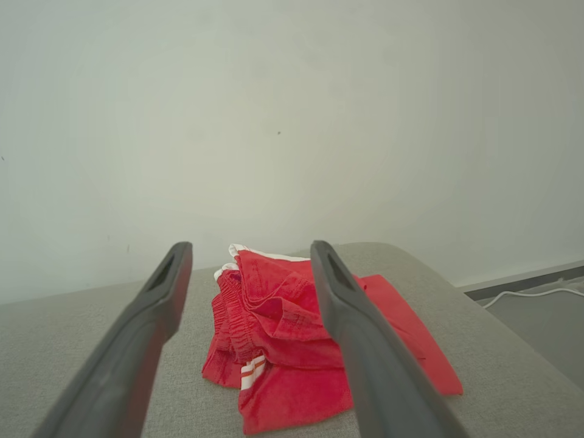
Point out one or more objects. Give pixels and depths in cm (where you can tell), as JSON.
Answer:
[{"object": "white cable", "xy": [547, 293]}, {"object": "garment", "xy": [291, 335], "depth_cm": 24.1}, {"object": "grey floor", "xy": [559, 322], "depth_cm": 82.9}]

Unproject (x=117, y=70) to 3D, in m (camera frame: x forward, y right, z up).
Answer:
(0.512, -0.319, 0.273)

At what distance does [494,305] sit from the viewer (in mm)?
910

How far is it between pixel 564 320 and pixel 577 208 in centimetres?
30.0

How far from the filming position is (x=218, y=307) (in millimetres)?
303

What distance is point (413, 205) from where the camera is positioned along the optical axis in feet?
2.415

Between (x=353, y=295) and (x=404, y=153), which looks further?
(x=404, y=153)

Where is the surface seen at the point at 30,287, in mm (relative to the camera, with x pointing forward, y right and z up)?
(595, -576, -152)

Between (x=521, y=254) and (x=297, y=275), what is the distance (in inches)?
33.79

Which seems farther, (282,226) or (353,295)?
(282,226)

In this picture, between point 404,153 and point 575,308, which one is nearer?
point 404,153

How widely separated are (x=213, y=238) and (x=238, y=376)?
1.348 ft

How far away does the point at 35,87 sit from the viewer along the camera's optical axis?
0.489m

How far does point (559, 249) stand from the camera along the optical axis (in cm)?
90.1

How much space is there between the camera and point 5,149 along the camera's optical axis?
50.7 centimetres

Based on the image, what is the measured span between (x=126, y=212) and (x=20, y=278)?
11.27 inches

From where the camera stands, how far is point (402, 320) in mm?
311

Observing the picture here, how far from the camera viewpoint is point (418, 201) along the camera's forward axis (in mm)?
735
